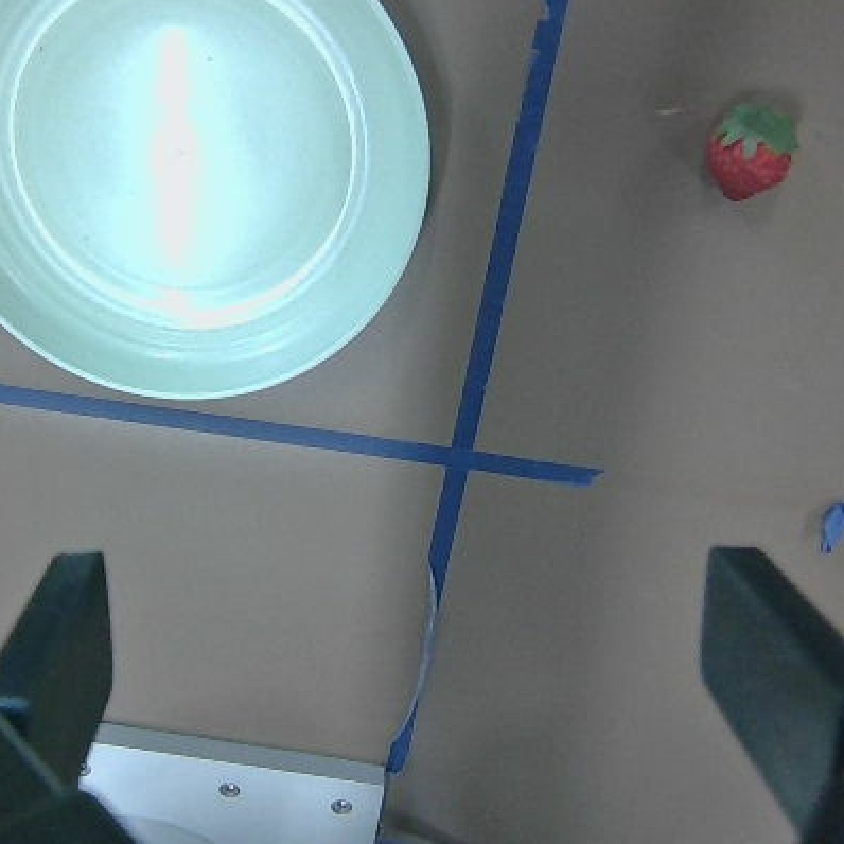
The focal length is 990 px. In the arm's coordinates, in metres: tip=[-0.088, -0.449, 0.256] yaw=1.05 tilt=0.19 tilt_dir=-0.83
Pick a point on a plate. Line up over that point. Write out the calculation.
Plate: pixel (172, 128)
Spot straight below the gripper: (409, 202)
Offset right in the image ≈ -0.092 m
Offset up in the image ≈ 0.027 m
Image right, in the arm's axes = (cos(yaw), sin(yaw)) = (cos(1.05), sin(1.05)) = (0.498, 0.867)
Image up, in the arm's axes = (-sin(yaw), cos(yaw)) = (-0.867, 0.498)
Move = offset right × image right + offset up × image up = -0.092 × (0.498, 0.867) + 0.027 × (-0.867, 0.498) = (-0.069, -0.066) m
Target = tip + move = (-0.088, -0.449) + (-0.069, -0.066) = (-0.157, -0.515) m
Length of the move = √((-0.069)² + (-0.066)²) = 0.095 m
Lined up before moving (within 0.02 m)? 0.095 ≥ 0.02, so no
